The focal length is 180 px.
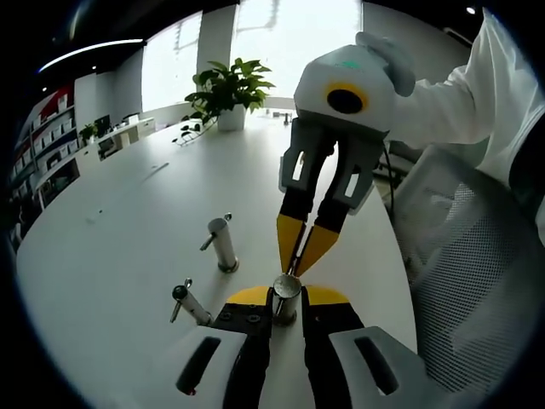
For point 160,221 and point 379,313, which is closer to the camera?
point 379,313

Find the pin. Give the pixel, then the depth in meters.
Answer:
(286, 290), 0.114 meters

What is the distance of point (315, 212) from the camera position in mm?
293

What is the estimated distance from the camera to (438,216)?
0.22 meters

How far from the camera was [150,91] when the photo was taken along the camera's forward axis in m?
2.39

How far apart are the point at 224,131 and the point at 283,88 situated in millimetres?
1812

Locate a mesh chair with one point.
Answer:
[477, 256]

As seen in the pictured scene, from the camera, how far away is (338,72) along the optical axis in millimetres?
81

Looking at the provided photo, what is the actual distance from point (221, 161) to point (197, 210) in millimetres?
218

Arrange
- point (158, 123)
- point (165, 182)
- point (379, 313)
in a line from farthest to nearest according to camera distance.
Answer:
point (158, 123) → point (165, 182) → point (379, 313)

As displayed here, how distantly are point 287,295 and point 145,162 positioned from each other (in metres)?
0.63

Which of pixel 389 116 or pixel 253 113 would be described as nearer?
pixel 389 116

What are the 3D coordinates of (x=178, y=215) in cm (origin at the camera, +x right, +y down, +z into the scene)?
(-17.7, 1.1, 26.7)

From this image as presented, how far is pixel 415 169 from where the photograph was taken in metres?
0.27

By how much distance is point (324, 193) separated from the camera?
345 mm

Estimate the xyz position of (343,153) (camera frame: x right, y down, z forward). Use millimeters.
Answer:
(49, -45, 138)

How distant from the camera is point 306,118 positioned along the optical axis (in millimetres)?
131

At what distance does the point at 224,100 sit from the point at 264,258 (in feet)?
2.30

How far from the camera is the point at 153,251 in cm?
19.9
